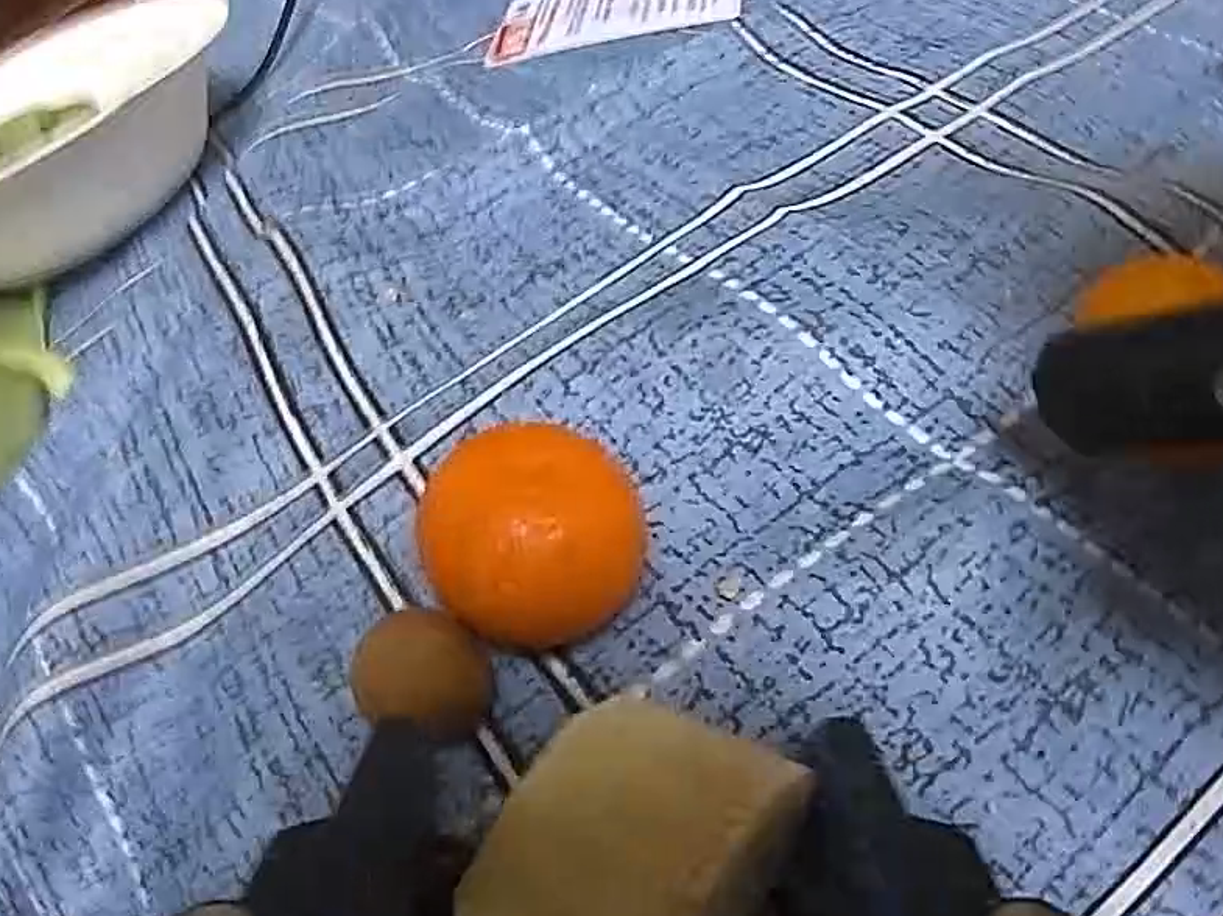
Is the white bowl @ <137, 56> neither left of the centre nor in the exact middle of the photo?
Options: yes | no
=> no
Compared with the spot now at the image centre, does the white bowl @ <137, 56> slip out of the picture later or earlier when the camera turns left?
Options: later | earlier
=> later
